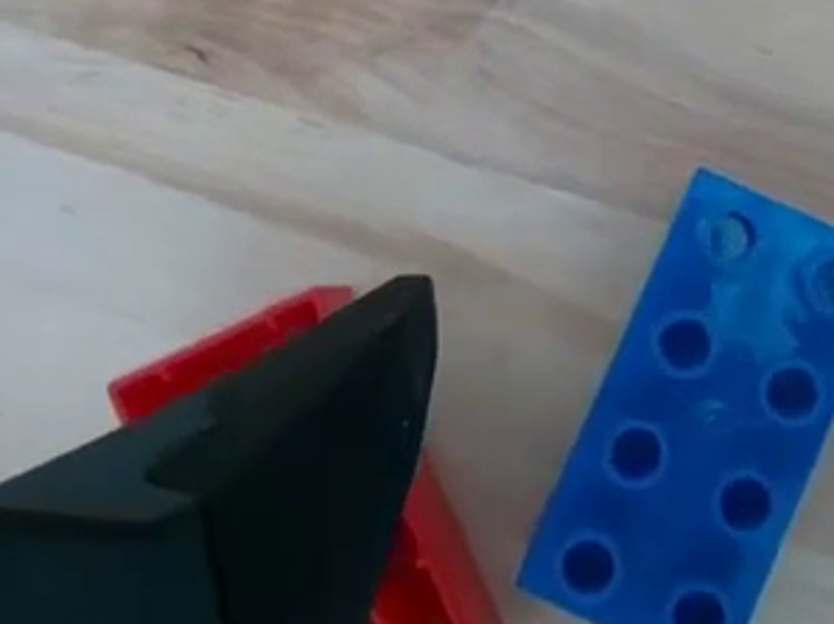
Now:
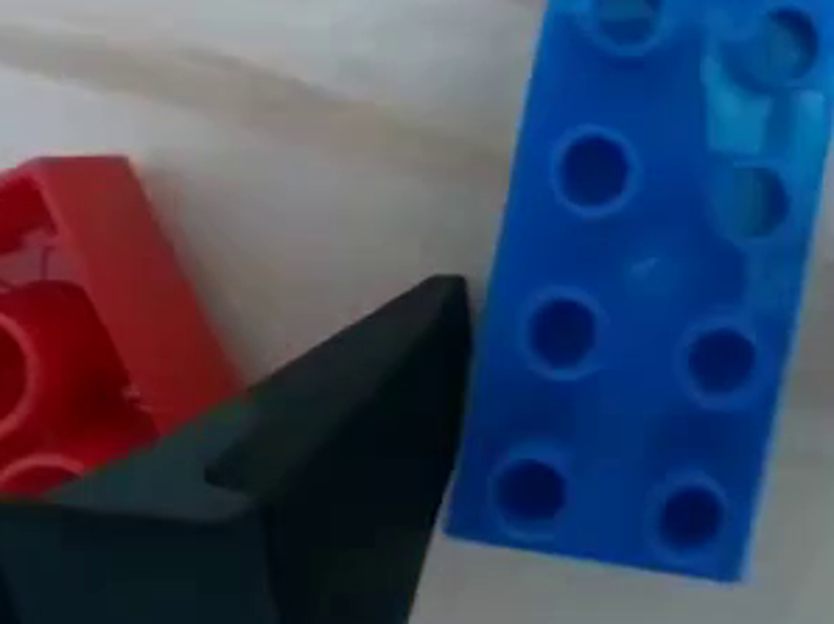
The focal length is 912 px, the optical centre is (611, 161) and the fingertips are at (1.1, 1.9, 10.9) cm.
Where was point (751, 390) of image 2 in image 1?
[763, 531]
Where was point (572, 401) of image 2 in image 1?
[633, 505]
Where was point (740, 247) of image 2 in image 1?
[776, 422]
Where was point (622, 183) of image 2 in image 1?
[704, 357]
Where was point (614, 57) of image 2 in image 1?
[717, 268]
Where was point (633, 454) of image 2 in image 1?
[668, 556]
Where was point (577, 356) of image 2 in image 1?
[644, 474]
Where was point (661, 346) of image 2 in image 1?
[705, 481]
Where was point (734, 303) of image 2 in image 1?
[764, 462]
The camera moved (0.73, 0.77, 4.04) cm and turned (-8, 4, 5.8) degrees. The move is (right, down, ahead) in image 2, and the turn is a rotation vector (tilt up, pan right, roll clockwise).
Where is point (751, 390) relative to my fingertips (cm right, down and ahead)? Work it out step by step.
Same point in image 1: (763, 531)
Lens distortion: too large to triangulate
Estimated depth ≈ 9.2 cm
Right of the camera = (x − centre x) × depth ÷ focal length = (751 − 611) × 9.2 ÷ 912 = 1.4 cm
Down from the camera = (y − centre y) × depth ÷ focal length = (390 − 161) × 9.2 ÷ 912 = 2.3 cm
Offset = (right, down, depth) − fingertips = (1.4, 2.3, 9.2) − (1.1, 1.9, 10.9) = (0.3, 0.4, -1.7) cm
Would closing now pinch that exact spot? yes
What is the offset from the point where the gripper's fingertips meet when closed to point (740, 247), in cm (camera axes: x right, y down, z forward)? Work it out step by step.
Same point in image 1: (776, 422)
Lens distortion: small
Without the rotation = (776, 422) rotated by (8, -4, -5.8) degrees = (725, 273)
Parallax in y = 273 − 247 = 26 px
Pixels from centre = 273 − 161 = 112 px
Depth = (focal length × move down − pixels from centre × move ahead) ÷ parallax = (912 × 0.77 − 112 × 4.04) ÷ 26 = (702.24 − 452.48) ÷ 26 = 249.76 ÷ 26 = 9.6 cm
Right of the camera = (x − centre x) × depth ÷ focal length = (740 − 611) × 9.6 ÷ 912 = 1.4 cm
Down from the camera = (y − centre y) × depth ÷ focal length = (247 − 161) × 9.6 ÷ 912 = 0.9 cm
Offset = (right, down, depth) − fingertips = (1.4, 0.9, 9.6) − (1.1, 1.9, 10.9) = (0.3, -1.0, -1.3) cm
Would closing now pinch that exact spot? maybe
